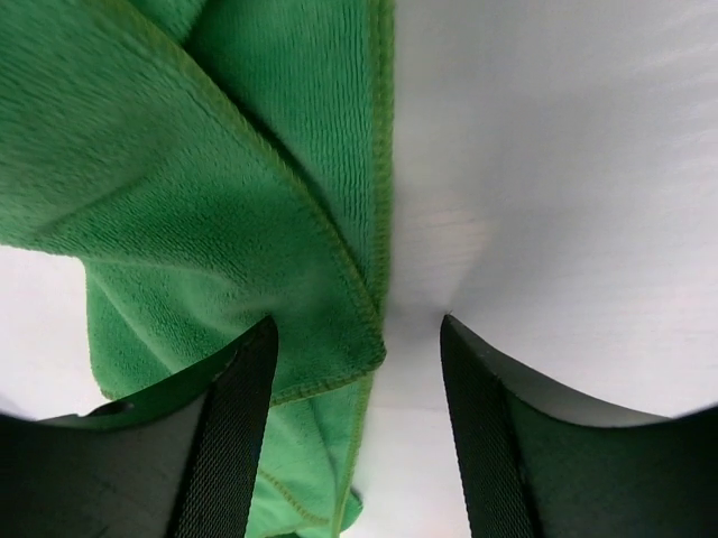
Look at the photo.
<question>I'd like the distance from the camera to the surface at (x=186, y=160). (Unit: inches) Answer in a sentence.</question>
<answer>The surface at (x=186, y=160) appears at a camera distance of 4.2 inches.</answer>
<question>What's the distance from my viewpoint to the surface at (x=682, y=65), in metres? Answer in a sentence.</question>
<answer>The depth of the surface at (x=682, y=65) is 0.083 metres.</answer>
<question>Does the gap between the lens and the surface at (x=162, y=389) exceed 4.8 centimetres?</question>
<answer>Yes.</answer>
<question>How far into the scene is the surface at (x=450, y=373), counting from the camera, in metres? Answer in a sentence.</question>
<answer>Looking through the camera, the surface at (x=450, y=373) is about 0.139 metres away.</answer>
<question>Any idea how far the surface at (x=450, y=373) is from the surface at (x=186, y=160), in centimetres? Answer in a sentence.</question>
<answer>The surface at (x=186, y=160) lies at a distance from the surface at (x=450, y=373) of about 9.6 centimetres.</answer>
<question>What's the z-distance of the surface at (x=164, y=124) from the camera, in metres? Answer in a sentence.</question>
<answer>Relative to the camera, the surface at (x=164, y=124) sits at a depth of 0.099 metres.</answer>
